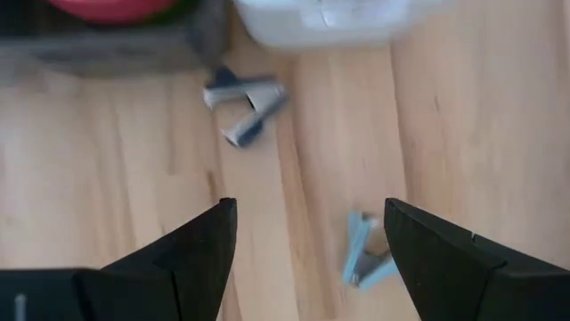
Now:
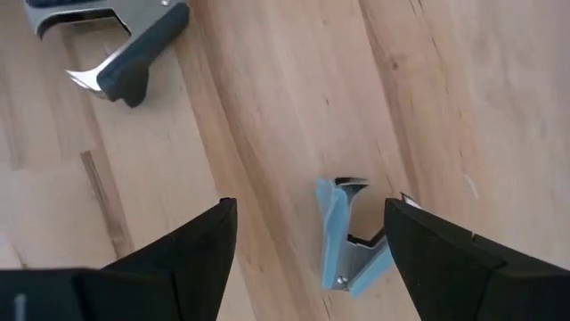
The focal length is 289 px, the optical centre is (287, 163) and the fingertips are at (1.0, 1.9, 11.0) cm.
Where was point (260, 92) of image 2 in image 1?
[322, 149]
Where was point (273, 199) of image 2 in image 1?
[320, 223]
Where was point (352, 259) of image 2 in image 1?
[364, 265]
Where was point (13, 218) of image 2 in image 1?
[162, 203]
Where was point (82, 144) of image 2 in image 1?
[209, 166]
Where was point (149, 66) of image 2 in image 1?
[259, 128]
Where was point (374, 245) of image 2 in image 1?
[381, 257]
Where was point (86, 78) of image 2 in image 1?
[230, 134]
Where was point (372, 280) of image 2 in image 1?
[377, 282]
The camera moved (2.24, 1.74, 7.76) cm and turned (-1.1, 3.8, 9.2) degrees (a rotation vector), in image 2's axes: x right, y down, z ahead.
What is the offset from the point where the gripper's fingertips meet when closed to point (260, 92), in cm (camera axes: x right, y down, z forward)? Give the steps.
Same point in image 1: (322, 149)
Lens distortion: small
Corrected for the turn = (322, 149) rotated by (1.1, -3.8, -9.2) degrees = (300, 140)
Parallax in y = 140 − 92 = 48 px
Pixels from centre = 140 − 163 = -23 px
Depth = (focal length × move down − pixels from centre × move ahead) / parallax = (289 × 1.74 − (-23) × 7.76) / 48 = (502.86 − (-178.48)) / 48 = 681.34 / 48 = 14.2 cm
Right of the camera = (x − centre x) × depth / focal length = (260 − 287) × 14.2 / 289 = -1.3 cm
Down from the camera = (y − centre y) × depth / focal length = (92 − 163) × 14.2 / 289 = -3.5 cm
Offset = (right, down, depth) − fingertips = (-1.3, -3.5, 14.2) − (1.0, 1.9, 11.0) = (-2.3, -5.4, 3.2) cm
If I closed now, would that point be between the fingertips? no
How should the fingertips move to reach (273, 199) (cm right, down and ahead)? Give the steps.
Same point in image 1: (320, 223)
Lens distortion: small
Corrected for the turn = (320, 223) rotated by (1.1, -3.8, -9.2) degrees = (309, 212)
Parallax in x = 309 − 273 = 36 px
Pixels from centre = 309 − 287 = 22 px
Depth = (focal length × move right − pixels from centre × move ahead) / parallax = (289 × 2.24 − 22 × 7.76) / 36 = (647.36 − 170.72) / 36 = 476.64 / 36 = 13.2 cm
Right of the camera = (x − centre x) × depth / focal length = (273 − 287) × 13.2 / 289 = -0.6 cm
Down from the camera = (y − centre y) × depth / focal length = (199 − 163) × 13.2 / 289 = 1.6 cm
Offset = (right, down, depth) − fingertips = (-0.6, 1.6, 13.2) − (1.0, 1.9, 11.0) = (-1.6, -0.3, 2.2) cm
If I closed now, would that point be between the fingertips? no
